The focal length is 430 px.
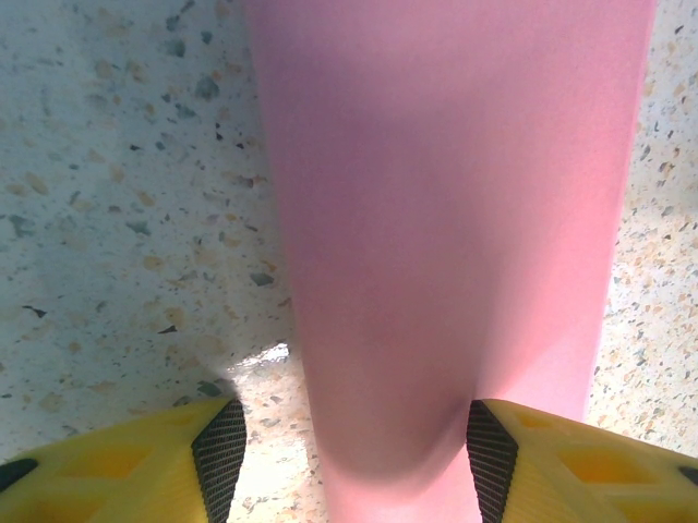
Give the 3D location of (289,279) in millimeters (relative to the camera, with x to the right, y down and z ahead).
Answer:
(-12, 4, 83)

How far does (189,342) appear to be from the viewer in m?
0.082

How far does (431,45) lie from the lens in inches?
2.94

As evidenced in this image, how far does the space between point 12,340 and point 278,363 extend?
4.7 cm

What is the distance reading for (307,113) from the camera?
0.239 feet

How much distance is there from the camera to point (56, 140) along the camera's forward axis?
6.3cm

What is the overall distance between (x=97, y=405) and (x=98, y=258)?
3.0 centimetres

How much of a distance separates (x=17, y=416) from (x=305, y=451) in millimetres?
59

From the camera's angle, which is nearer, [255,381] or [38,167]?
[38,167]

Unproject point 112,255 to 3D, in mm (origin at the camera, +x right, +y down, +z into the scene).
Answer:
(-40, -1, 72)

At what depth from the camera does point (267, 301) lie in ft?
0.275

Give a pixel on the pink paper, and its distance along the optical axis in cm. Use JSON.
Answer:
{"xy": [447, 219], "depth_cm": 8.9}

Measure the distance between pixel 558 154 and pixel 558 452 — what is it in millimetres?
60

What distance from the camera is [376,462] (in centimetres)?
10.7

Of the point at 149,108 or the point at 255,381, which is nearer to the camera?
the point at 149,108

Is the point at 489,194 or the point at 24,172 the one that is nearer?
the point at 24,172

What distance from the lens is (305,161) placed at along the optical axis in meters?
0.076

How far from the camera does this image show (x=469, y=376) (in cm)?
10.6
